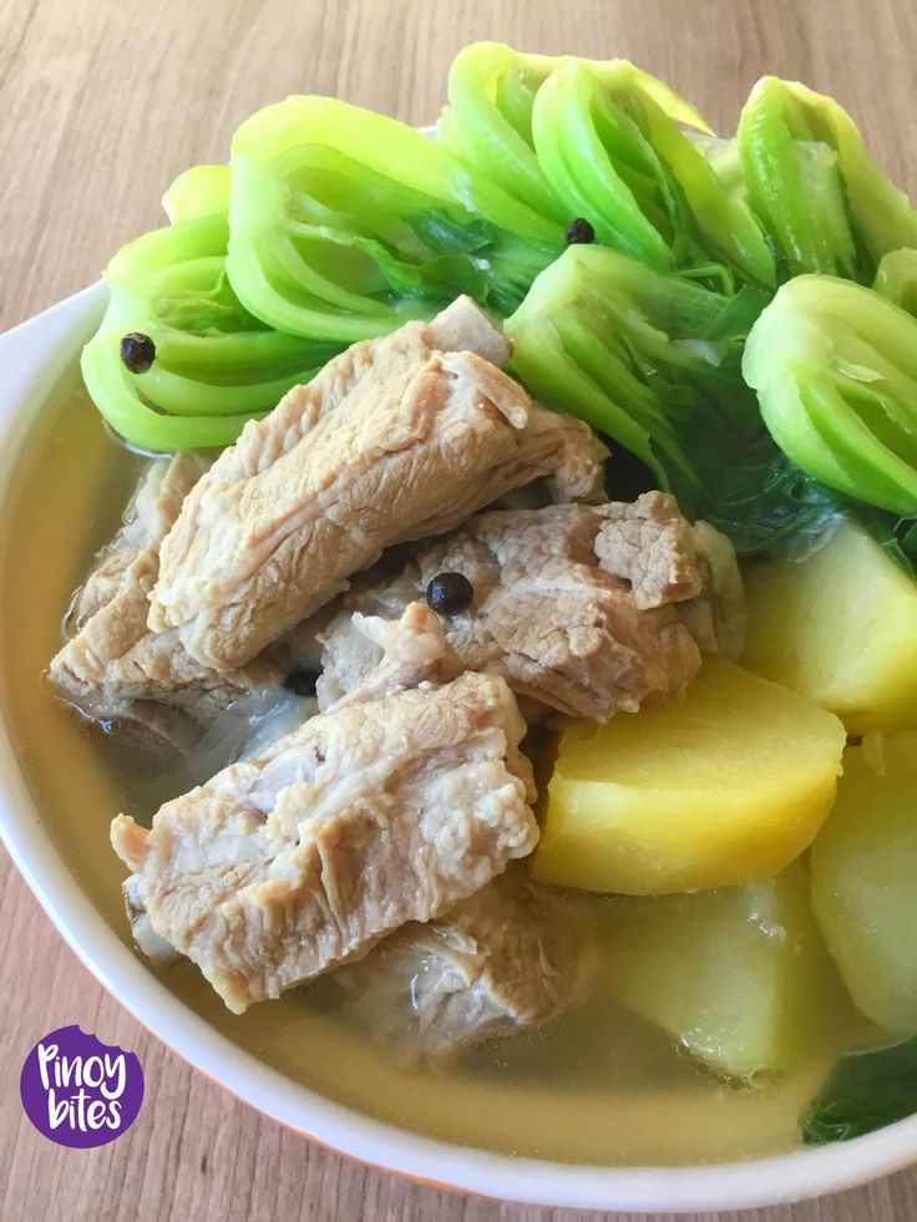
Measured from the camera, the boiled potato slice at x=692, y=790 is 203mm away.
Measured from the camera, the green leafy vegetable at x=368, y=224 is 259mm away.
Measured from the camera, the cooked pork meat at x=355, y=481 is 212mm away.
